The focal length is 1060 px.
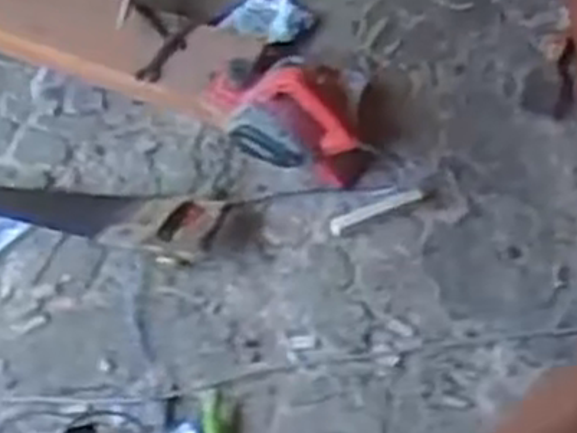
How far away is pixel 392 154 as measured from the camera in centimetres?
157.6

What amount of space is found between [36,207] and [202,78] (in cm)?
31.7

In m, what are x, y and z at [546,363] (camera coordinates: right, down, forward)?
(0.348, 0.197, 1.454)

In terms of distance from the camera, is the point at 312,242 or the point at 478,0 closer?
the point at 312,242

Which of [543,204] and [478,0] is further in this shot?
[478,0]

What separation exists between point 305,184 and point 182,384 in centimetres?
35.7

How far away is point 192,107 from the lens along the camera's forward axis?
5.363ft

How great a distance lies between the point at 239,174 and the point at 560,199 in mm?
481

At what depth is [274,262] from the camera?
1.551 m

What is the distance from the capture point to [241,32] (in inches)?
68.59

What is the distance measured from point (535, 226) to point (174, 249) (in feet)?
1.710

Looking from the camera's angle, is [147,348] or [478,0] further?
[478,0]

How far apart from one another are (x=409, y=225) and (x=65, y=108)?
0.587m

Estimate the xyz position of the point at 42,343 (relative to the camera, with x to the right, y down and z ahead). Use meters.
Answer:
(-0.342, 0.175, 1.485)

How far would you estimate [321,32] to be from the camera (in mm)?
1793

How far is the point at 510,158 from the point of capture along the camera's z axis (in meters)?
1.636

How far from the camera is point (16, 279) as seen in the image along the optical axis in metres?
1.522

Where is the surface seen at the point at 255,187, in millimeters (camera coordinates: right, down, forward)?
(-50, -44, 1613)

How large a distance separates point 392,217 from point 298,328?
21.4 cm

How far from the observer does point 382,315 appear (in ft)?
4.875

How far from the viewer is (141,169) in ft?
5.370
